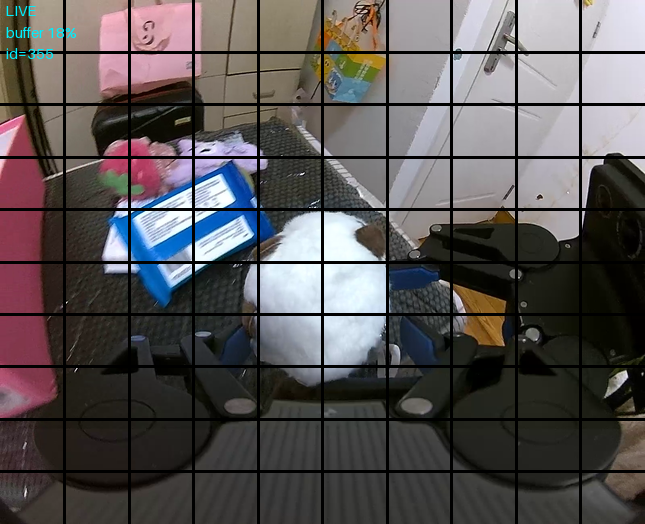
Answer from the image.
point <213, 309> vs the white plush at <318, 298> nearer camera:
The white plush at <318, 298>.
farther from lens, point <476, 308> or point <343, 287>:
Point <476, 308>.
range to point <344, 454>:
0.045 m.
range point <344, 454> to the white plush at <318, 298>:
0.073 m.
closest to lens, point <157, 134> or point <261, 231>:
Point <261, 231>.
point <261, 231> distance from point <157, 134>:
0.693 m.
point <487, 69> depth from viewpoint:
0.676 m.
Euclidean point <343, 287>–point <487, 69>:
0.911 m.
